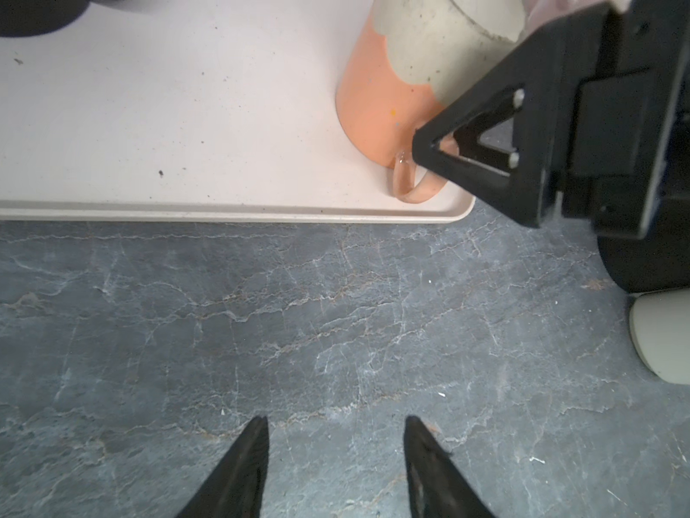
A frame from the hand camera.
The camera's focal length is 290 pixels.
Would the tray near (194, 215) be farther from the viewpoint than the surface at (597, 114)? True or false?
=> true
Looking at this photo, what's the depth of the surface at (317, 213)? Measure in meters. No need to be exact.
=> It's 0.19 m away.
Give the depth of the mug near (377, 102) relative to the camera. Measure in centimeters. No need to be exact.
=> Roughly 18 cm from the viewpoint.
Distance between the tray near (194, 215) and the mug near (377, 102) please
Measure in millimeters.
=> Straight line: 125 mm.
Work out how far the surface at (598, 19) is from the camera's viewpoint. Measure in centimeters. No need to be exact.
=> I'd say 9 cm.
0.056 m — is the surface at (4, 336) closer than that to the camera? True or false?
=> false
